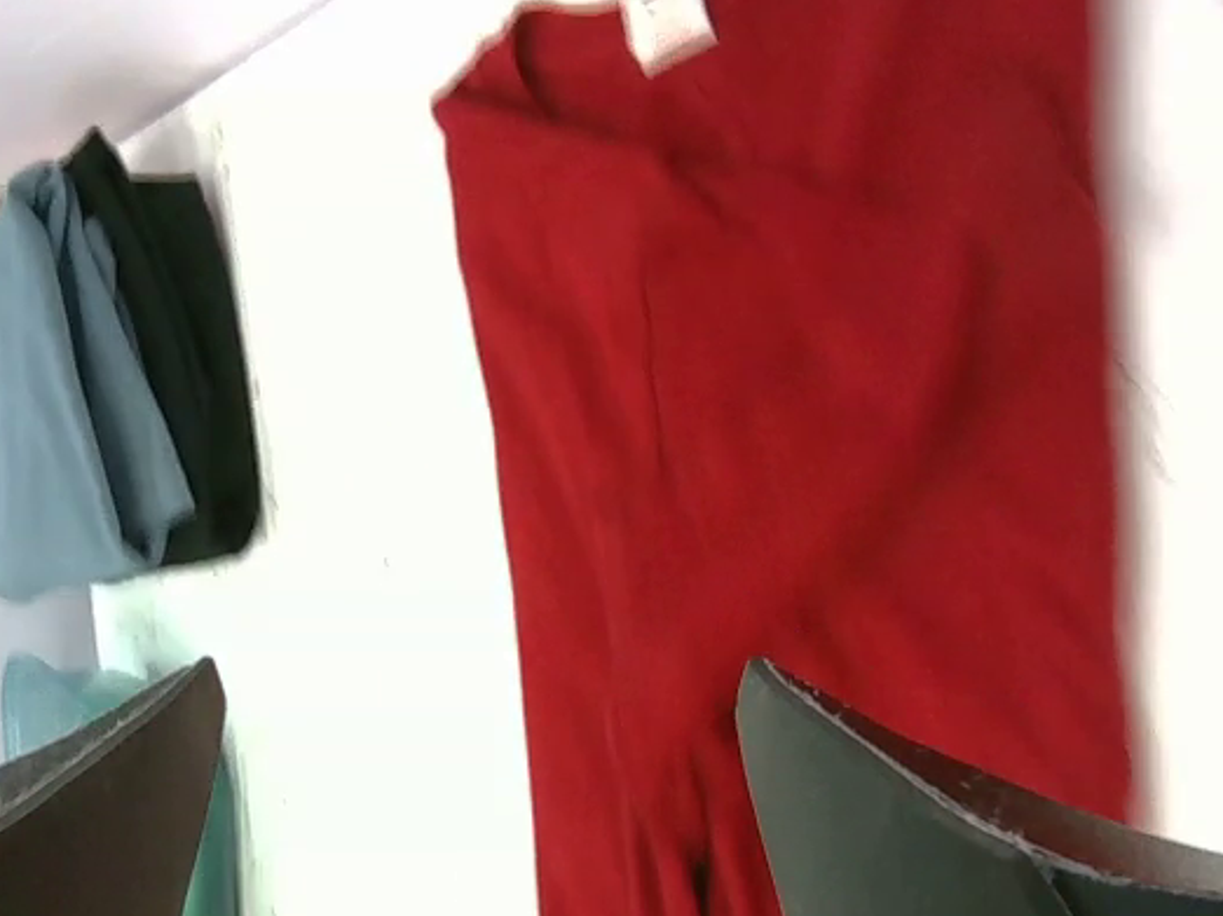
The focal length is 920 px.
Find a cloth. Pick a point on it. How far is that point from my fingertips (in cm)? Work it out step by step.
Where the fingertips would meet: at (478, 688), depth ≈ 14.9 cm
Cloth: at (783, 277), depth ≈ 27.8 cm
Ahead = object depth - fingertip depth = 27.8 - 14.9 = 12.9 cm
Right of the fingertips ≈ 9.1 cm
Down from the fingertips ≈ -10.7 cm
Straight-line distance = √(ahead² + right² + down²) = √(12.9² + 9.1² + (-10.7)²) = 19.1 cm
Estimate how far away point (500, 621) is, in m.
0.395
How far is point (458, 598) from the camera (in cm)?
41.3
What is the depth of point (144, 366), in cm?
48.6
